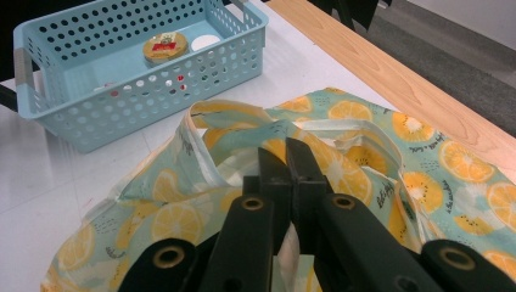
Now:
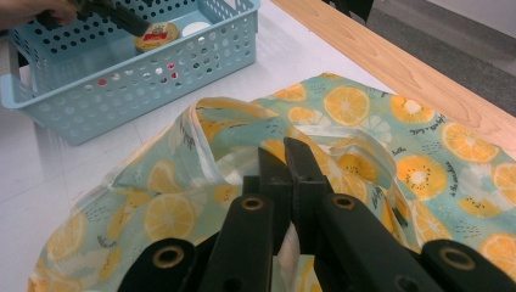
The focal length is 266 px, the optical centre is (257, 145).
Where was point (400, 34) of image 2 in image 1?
[402, 42]
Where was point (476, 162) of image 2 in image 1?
[472, 181]
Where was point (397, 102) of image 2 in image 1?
[398, 119]
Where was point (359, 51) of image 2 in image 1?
[362, 66]
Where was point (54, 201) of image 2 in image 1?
[64, 207]
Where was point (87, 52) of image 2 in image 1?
[96, 60]
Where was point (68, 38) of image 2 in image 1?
[79, 45]
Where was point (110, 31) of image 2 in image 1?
[119, 39]
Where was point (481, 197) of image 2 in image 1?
[475, 216]
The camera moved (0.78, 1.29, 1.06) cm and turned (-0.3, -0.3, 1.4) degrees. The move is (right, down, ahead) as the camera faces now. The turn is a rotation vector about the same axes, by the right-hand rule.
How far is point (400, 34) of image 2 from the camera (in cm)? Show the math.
Same point in image 1: (402, 42)
Lens distortion: small
With the camera's turn undone = (402, 42) rotated by (0.3, 0.3, -1.4) degrees = (402, 37)
Shift in y = 37 - 34 = 3 px, too small to triangulate
Depth ~ 141.1 cm
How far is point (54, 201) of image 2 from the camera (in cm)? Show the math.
Same point in image 1: (64, 207)
Lens distortion: small
With the camera's turn undone = (64, 207) rotated by (0.3, 0.3, -1.4) degrees = (68, 210)
Shift in x = 68 - 54 = 14 px
Pixels from centre = 68 - 257 = -189 px
Depth = (focal length * move right - pixels from centre * move ahead) / shift = (266 * 0.78 - (-189) * 1.06) / 14 = (207.48 - (-200.34)) / 14 = 407.82 / 14 = 29.1 cm
